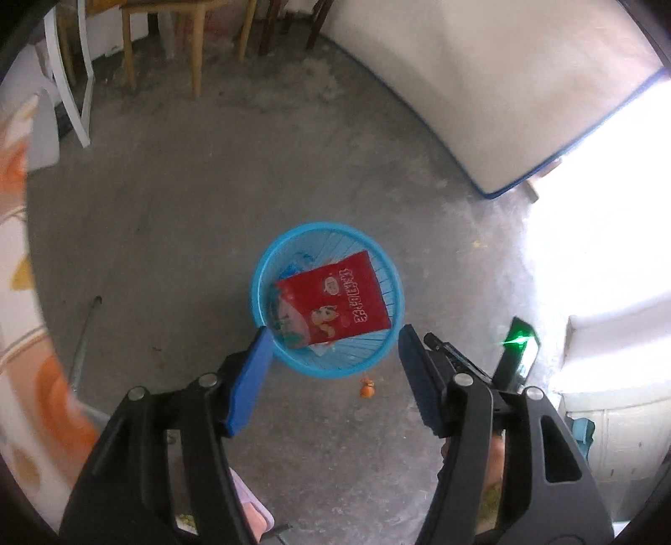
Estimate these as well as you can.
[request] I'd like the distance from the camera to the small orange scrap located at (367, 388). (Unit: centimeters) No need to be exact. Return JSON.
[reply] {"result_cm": 58}
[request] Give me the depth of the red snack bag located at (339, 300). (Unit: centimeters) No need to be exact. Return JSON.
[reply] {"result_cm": 45}
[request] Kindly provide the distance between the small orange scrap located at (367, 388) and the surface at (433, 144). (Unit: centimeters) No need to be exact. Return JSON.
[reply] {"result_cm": 101}
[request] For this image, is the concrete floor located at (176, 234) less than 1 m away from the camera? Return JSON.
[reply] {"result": true}
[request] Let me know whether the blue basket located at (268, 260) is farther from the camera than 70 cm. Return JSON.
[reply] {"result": false}
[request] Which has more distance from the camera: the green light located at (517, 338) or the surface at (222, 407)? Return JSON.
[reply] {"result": "green light located at (517, 338)"}
